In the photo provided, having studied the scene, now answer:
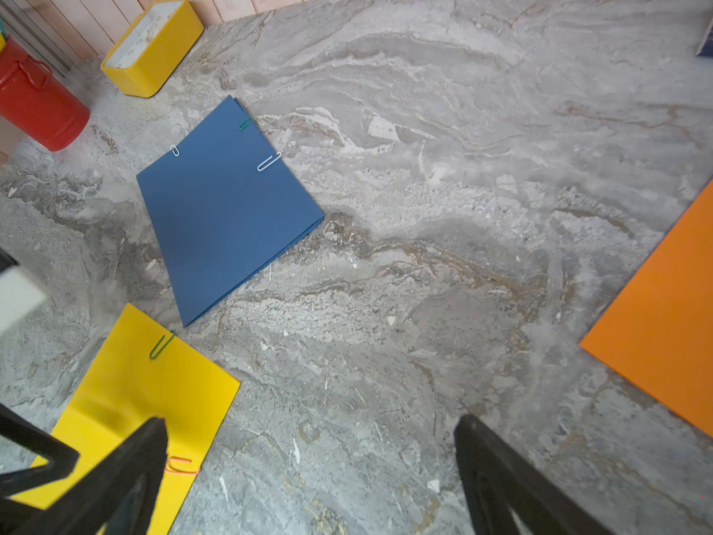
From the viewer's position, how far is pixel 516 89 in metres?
0.26

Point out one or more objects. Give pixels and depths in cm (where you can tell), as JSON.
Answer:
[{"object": "blue sheet", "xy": [221, 222], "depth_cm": 28.2}, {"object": "orange sheet", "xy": [689, 324]}]

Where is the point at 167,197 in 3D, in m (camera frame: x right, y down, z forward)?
(-0.218, -0.075, 0.314)

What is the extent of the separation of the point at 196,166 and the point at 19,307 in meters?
0.24

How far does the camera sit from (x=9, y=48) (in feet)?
1.10

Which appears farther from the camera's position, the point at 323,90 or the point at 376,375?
the point at 323,90

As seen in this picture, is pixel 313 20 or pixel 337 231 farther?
pixel 313 20

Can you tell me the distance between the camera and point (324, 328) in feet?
0.72

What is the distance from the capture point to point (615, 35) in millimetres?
261

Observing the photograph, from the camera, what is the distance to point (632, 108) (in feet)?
0.77

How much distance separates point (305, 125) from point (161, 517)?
0.33 metres

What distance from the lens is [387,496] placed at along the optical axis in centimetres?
17.4

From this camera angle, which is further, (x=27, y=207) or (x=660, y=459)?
(x=27, y=207)

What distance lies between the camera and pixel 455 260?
21.8 centimetres

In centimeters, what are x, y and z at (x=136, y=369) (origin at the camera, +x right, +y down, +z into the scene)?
(-19.4, 8.4, 23.8)

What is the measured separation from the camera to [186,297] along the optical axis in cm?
25.6

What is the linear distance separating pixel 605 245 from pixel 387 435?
16.9 centimetres

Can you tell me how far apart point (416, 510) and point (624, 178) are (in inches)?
8.93
